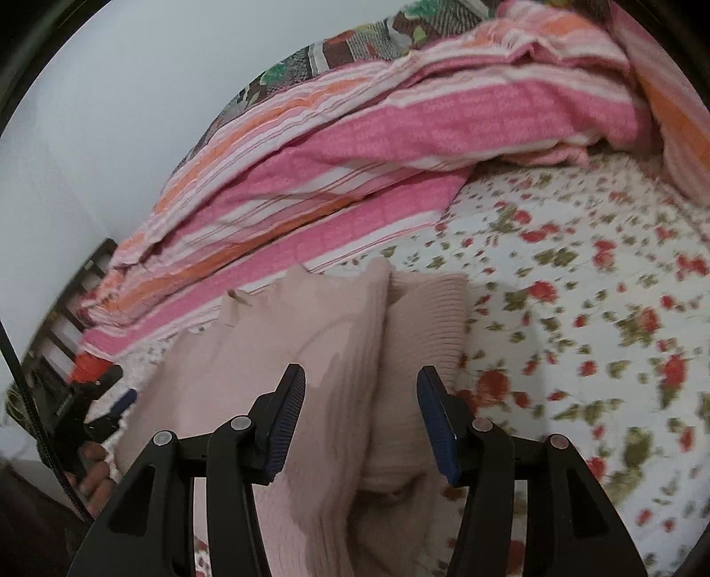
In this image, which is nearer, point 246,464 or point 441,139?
point 246,464

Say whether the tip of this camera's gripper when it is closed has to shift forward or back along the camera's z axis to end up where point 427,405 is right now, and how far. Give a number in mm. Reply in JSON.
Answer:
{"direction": "back", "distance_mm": 34}

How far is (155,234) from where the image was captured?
15.15 inches

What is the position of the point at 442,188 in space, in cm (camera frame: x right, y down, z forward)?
(9.2, -12.8, 28.0)

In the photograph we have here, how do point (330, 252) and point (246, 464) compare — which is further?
point (330, 252)

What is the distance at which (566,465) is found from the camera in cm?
5.0

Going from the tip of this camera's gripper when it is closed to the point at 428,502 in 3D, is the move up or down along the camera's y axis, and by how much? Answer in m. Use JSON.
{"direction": "down", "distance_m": 0.054}

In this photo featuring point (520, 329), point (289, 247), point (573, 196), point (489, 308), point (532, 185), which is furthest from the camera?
point (289, 247)

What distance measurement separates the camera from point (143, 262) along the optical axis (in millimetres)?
454

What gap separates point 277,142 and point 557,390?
35.1 centimetres

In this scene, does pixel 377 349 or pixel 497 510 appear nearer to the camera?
pixel 497 510

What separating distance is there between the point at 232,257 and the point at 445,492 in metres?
0.432

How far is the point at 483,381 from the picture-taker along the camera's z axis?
134 millimetres

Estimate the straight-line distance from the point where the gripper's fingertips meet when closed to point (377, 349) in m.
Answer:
0.029

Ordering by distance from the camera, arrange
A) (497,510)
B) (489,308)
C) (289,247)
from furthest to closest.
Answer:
(289,247) > (489,308) > (497,510)

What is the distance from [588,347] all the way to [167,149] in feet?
2.990

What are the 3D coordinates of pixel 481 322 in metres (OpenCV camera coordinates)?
(0.077, 0.012, 0.162)

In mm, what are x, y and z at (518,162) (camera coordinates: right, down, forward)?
(190, -169, 257)

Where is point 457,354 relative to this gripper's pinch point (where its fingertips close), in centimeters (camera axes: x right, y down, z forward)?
(5.2, -0.8, 1.3)

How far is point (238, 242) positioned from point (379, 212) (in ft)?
0.722

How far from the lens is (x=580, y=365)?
0.349ft

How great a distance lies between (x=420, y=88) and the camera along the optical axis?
223mm

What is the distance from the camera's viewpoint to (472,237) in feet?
0.724

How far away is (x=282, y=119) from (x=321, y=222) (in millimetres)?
148

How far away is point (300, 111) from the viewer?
268mm

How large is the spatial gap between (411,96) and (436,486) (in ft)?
1.075

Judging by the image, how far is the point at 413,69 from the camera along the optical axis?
219mm
